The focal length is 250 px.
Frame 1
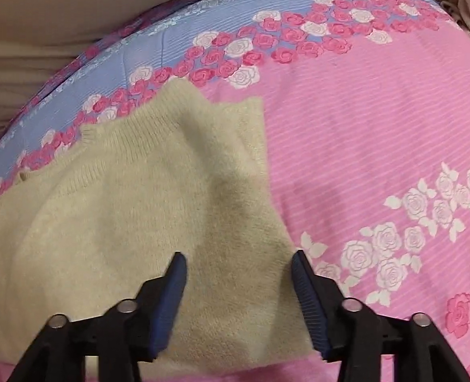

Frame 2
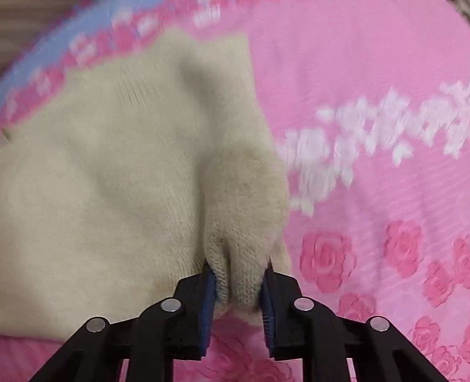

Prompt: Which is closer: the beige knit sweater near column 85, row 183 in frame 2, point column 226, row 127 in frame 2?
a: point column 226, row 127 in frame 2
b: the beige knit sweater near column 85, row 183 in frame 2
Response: a

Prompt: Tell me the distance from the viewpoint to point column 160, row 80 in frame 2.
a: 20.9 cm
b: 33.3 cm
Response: a

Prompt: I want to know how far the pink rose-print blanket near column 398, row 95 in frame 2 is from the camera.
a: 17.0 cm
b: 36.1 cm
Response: a

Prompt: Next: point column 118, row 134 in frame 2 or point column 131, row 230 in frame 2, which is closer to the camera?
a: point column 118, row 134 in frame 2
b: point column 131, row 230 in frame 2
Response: b

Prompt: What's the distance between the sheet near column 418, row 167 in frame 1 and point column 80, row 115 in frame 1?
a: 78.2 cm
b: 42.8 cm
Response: b

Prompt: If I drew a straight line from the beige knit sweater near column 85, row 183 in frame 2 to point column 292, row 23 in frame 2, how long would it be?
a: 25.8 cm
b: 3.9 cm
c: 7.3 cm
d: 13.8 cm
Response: a

